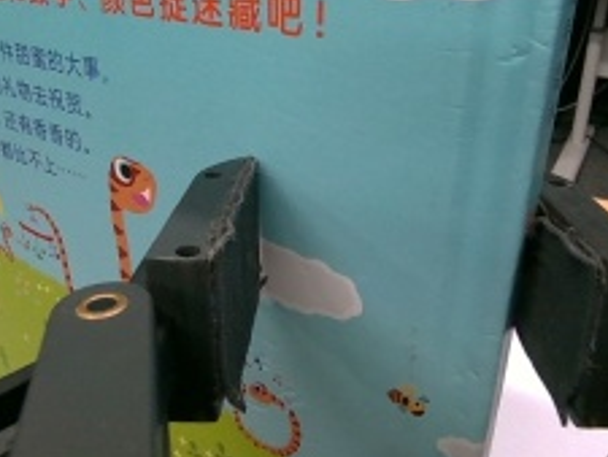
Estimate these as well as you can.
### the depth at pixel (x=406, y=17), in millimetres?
72 millimetres

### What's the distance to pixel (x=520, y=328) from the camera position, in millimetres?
87 millimetres

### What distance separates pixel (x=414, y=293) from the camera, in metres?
0.086 metres

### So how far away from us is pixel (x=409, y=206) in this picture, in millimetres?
81 millimetres

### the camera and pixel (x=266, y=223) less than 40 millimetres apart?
no

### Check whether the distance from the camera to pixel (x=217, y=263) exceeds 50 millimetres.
yes

